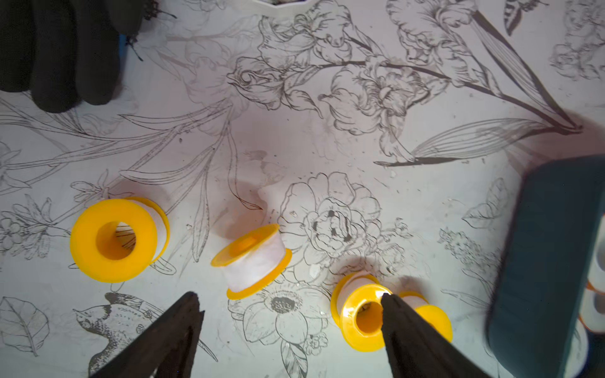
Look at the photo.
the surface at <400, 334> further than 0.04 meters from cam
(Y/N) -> Y
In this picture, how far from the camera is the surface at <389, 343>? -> roughly 0.090 meters
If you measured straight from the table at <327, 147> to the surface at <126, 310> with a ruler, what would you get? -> roughly 0.225 meters
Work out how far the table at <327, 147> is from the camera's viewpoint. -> roughly 0.208 meters
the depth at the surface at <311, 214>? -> roughly 0.206 meters
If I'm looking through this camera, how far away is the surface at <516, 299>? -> roughly 0.214 meters
